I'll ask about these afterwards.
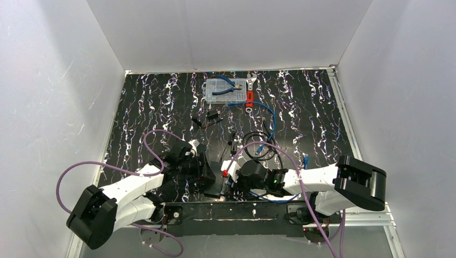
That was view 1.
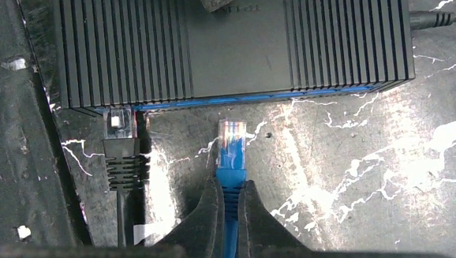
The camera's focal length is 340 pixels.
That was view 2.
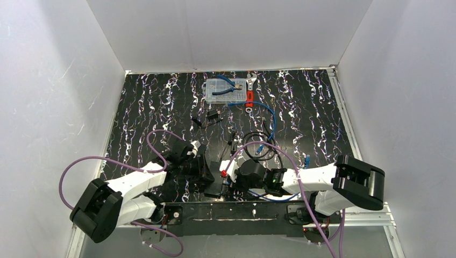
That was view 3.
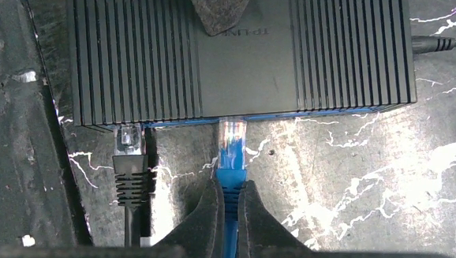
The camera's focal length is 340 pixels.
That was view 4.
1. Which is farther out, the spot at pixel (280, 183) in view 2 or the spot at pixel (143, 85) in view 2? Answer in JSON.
{"estimate": "spot at pixel (280, 183) in view 2"}
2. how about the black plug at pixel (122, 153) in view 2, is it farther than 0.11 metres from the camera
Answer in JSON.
{"estimate": true}
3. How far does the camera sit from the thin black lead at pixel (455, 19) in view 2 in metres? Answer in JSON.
{"estimate_m": 0.161}
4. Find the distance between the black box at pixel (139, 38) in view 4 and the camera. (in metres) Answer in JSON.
{"estimate_m": 0.137}
